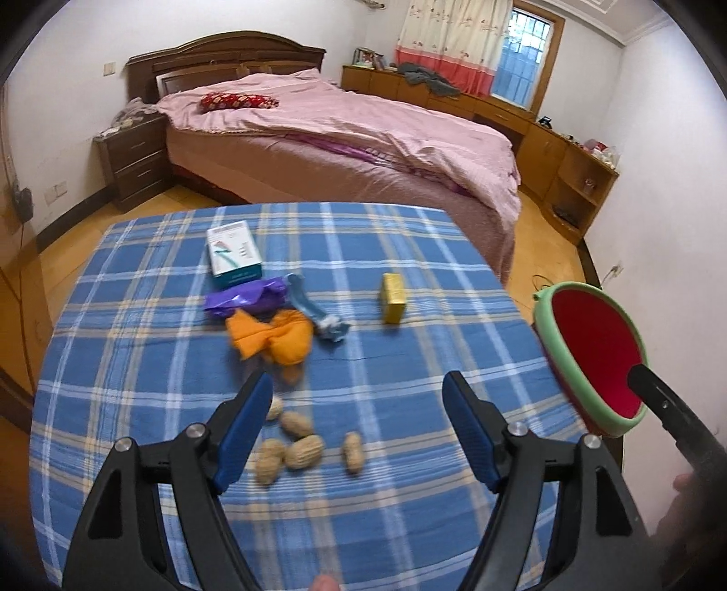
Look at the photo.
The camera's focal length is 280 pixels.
Q: What's the camera depth reading for the checked counter at (136, 364) (mm)? Roughly is fine. Reply in plain English.
A: In this image, the depth of the checked counter at (136, 364) is roughly 181 mm.
Q: What depth does the camera see point (265, 310) at (mm)? Roughly is fine. Reply in plain English.
A: In this image, the depth of point (265, 310) is roughly 234 mm.
Q: Between point (415, 338) and point (408, 395), which is further from where the shot was taken? Reply in plain English.
A: Between point (408, 395) and point (415, 338), the one lying at greater depth is point (415, 338).
Q: Depth reading at point (180, 264) (mm)? Roughly is fine. Reply in plain English.
A: Point (180, 264) lies at roughly 268 mm from the camera.
Q: How far do you reckon point (265, 310) is from the checked counter at (136, 364) (mm)? Roughly is fine. Reply in plain English.
A: The straight-line distance between point (265, 310) and the checked counter at (136, 364) is 132 mm.
Q: What's the distance to point (254, 365) from the camera position (mm)? Roughly is fine. Reply in plain English.
A: As far as I can tell, point (254, 365) is 208 mm from the camera.
Q: Estimate the distance between the camera and point (162, 407). Use mm. Roughly is fine. Reply in plain English.
A: In camera coordinates, point (162, 407) has a depth of 165 mm.
Q: Camera-to-point (498, 151) range (mm)? Roughly is fine. Reply in plain English.
A: From where the picture was taken, point (498, 151) is about 1191 mm away.
